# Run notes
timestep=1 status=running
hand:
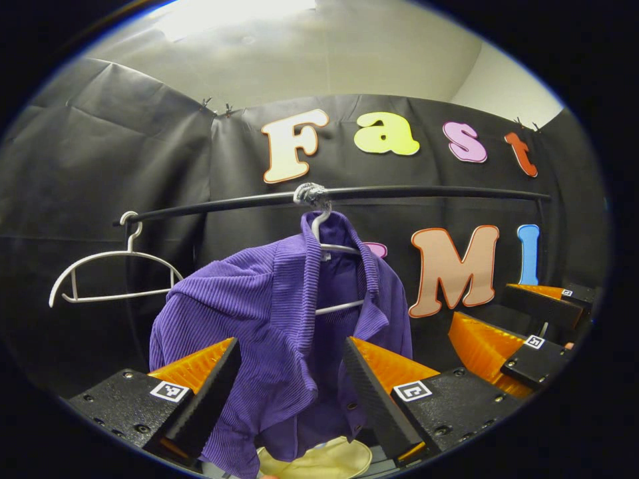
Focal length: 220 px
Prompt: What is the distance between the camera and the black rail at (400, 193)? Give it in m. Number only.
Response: 0.271

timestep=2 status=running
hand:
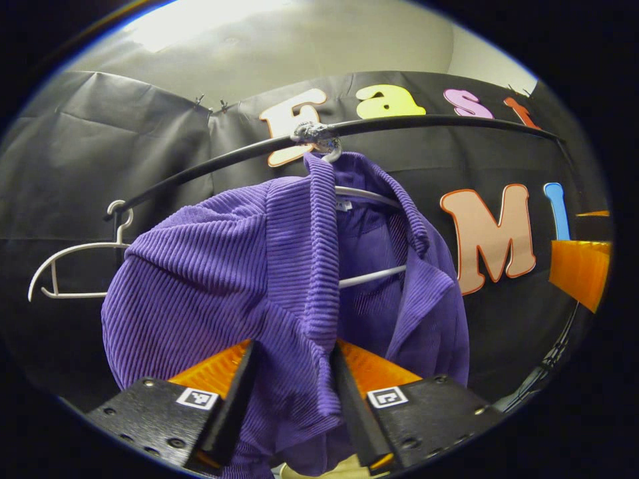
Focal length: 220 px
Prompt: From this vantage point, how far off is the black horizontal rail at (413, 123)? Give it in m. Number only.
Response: 0.184

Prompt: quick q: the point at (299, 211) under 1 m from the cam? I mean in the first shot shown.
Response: Yes.

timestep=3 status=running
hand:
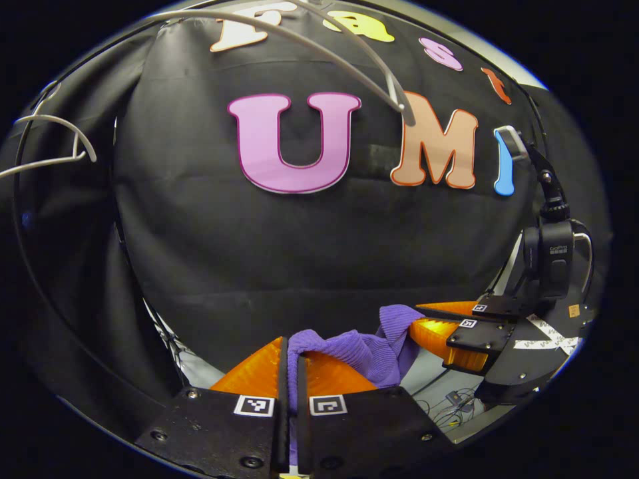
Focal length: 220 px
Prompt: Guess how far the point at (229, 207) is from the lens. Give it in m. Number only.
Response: 0.469

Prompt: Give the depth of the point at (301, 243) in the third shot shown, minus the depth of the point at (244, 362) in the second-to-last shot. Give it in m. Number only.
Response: 0.437

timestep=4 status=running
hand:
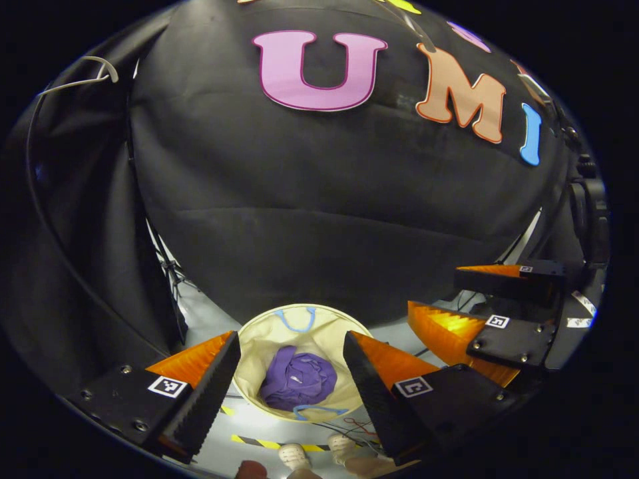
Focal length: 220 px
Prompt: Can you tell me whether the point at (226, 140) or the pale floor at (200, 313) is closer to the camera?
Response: point at (226, 140)

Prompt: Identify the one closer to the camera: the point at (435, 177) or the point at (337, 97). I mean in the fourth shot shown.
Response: point at (337, 97)

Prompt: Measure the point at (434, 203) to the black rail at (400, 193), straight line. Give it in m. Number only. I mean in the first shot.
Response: 0.411

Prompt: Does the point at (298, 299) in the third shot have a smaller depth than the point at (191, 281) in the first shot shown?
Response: No.

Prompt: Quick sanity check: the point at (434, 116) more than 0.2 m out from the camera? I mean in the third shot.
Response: Yes.

